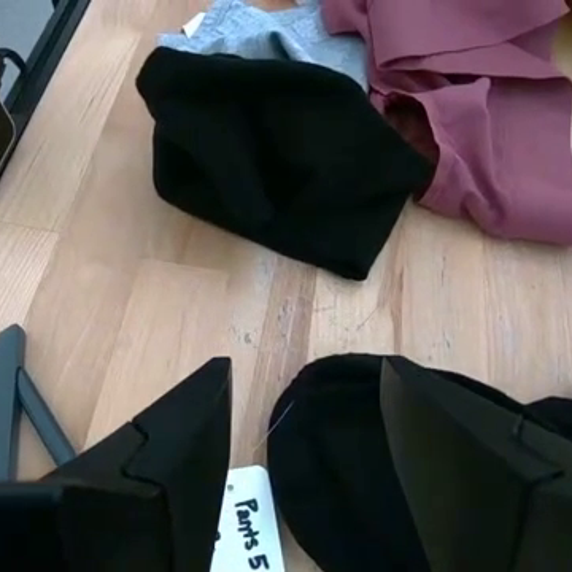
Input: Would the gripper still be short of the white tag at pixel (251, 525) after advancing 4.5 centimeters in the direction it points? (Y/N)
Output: Y.
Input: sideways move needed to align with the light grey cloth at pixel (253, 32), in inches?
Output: Left by 0.4 inches.
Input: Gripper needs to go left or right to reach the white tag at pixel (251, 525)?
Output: Left.
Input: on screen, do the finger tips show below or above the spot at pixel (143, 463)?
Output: Above.
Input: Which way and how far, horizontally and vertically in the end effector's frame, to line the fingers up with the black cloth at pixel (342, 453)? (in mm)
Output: Right by 25 millimeters and down by 77 millimeters.
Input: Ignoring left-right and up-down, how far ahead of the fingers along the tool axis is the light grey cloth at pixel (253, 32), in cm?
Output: 22.5 centimeters.
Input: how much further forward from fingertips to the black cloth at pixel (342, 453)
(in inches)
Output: 2.8 inches.
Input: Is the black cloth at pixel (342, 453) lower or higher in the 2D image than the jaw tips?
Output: Lower.
